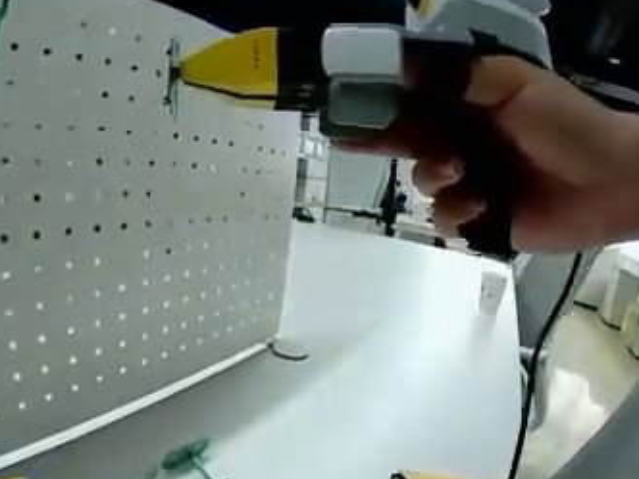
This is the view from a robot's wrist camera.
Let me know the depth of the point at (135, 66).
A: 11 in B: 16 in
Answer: A: 11 in
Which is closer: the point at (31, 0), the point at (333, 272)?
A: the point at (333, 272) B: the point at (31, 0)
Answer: B: the point at (31, 0)
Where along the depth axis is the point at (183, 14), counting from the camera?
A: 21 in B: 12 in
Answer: B: 12 in
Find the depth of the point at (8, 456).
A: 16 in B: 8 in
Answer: B: 8 in
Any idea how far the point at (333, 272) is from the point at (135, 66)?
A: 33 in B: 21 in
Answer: A: 33 in
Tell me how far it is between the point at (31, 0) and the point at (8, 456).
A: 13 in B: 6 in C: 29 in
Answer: A: 13 in
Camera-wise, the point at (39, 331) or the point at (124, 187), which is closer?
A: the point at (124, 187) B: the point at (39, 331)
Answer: B: the point at (39, 331)
